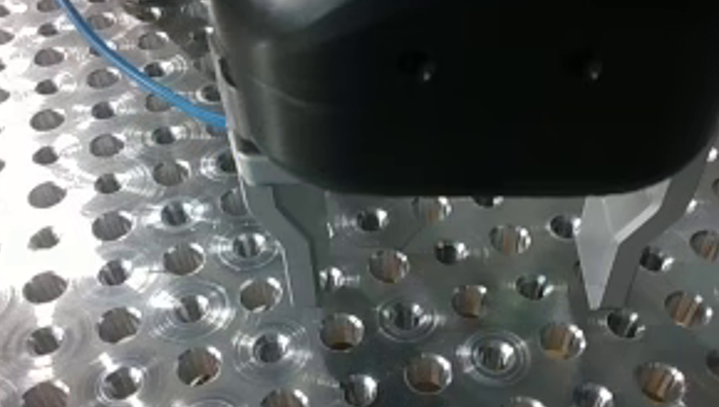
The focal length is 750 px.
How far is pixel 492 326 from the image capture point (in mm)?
151

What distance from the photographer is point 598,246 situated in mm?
142

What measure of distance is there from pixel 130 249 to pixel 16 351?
0.102ft

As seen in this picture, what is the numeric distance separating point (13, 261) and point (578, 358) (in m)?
0.122

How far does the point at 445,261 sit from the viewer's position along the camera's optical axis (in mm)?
166

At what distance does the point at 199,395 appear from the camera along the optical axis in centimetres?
14.3

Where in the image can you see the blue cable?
(102, 45)

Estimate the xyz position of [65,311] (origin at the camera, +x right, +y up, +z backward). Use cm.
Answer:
(-6.0, -2.2, -15.9)

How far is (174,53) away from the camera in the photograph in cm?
22.1

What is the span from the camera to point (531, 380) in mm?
142

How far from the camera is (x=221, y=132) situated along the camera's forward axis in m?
0.196

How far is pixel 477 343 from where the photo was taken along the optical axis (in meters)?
0.149

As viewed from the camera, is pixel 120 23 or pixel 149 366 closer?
pixel 149 366

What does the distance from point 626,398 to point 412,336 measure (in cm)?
4.3

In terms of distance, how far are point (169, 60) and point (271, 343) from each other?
0.334ft

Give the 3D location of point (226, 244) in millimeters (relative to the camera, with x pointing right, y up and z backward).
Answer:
(-30, -9, -170)

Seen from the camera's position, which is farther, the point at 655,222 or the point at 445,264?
the point at 445,264

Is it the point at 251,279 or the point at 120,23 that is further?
the point at 120,23
